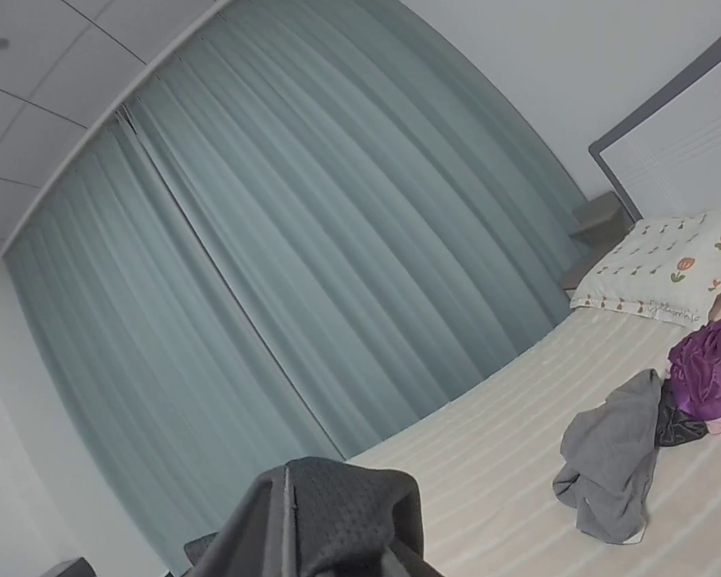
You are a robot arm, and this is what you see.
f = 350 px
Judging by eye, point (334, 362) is 1.69 m from the camera.
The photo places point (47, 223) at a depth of 1.90 m.
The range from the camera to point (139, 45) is 1.60 m.
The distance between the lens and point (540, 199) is 1.61 m.
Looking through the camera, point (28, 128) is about 1.42 m away.
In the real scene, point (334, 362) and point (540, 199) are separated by 1.25 m, point to point.
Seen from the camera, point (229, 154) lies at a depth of 1.74 m.
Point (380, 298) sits 1.67 m from the camera.
